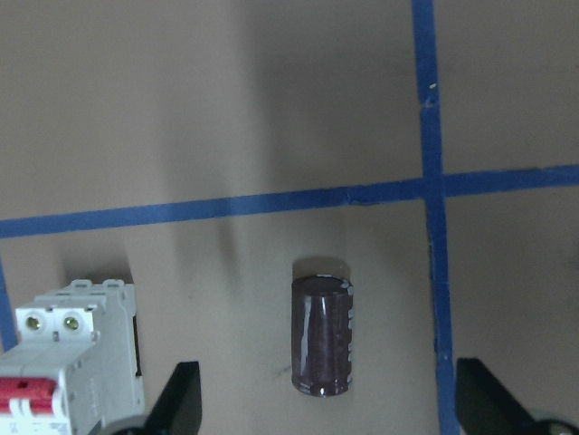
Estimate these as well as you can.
**Question:** Please say distance from gripper finger tip until the capacitor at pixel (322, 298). Use cm.
**Answer:** roughly 4.0 centimetres

